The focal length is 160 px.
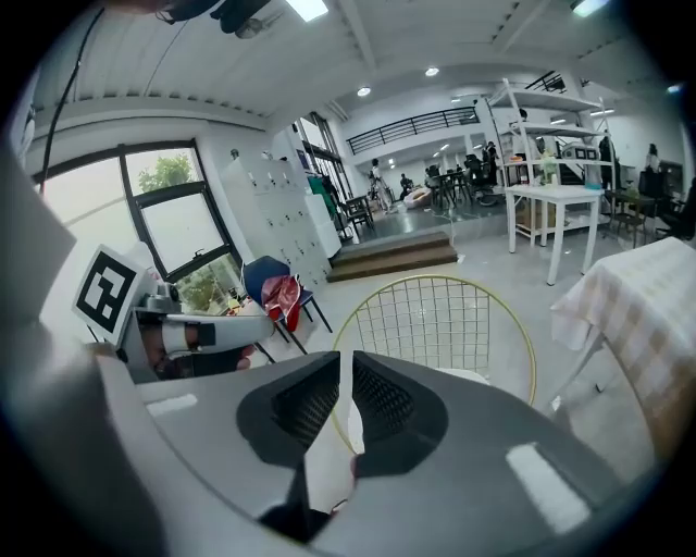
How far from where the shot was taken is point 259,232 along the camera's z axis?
160.2 cm

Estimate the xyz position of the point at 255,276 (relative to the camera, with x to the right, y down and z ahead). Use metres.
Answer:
(-0.802, 0.031, 1.302)

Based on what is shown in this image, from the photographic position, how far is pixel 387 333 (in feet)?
3.972

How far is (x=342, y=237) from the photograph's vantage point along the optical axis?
3425 mm

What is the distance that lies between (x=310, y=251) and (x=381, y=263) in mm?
952

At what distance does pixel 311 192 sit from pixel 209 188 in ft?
4.987

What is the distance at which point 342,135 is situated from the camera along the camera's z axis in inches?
177.43

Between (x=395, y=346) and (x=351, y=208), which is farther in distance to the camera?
(x=351, y=208)

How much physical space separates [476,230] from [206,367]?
281.3 cm

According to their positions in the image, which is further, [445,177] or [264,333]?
[445,177]

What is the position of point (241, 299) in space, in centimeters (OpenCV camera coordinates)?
(-119.8, 29.7, 165.4)

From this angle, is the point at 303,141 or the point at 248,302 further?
the point at 303,141

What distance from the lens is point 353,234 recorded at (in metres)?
3.545

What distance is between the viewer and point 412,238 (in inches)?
90.55

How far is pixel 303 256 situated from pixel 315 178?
164.0 centimetres

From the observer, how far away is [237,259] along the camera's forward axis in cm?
188.0

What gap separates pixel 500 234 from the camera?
1.880 meters
